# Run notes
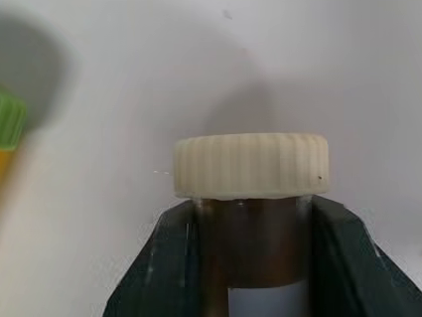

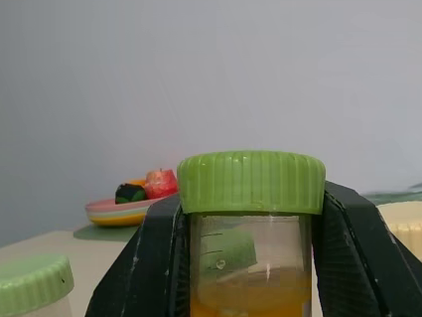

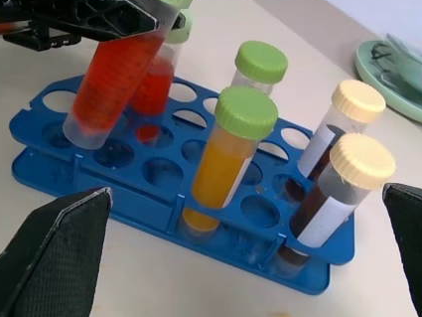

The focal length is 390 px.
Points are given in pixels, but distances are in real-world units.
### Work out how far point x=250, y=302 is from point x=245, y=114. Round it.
around 13 cm

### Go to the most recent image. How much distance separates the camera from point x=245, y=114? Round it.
around 21 cm

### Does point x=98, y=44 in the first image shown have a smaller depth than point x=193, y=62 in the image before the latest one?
yes

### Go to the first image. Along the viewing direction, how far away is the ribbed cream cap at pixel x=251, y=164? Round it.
around 8 cm

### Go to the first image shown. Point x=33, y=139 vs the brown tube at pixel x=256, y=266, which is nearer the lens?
the brown tube at pixel x=256, y=266

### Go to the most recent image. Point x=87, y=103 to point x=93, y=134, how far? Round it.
around 2 cm

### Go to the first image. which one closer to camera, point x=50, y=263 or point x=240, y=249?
point x=240, y=249

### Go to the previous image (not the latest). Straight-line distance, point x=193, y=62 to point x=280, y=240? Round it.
around 74 cm

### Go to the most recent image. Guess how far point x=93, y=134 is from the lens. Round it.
around 25 cm

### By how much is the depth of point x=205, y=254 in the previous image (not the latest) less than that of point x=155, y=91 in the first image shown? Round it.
3 cm

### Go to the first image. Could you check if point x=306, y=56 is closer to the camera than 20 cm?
yes

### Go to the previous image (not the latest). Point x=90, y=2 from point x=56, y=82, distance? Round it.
around 21 cm

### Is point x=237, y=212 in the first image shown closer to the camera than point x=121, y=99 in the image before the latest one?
yes

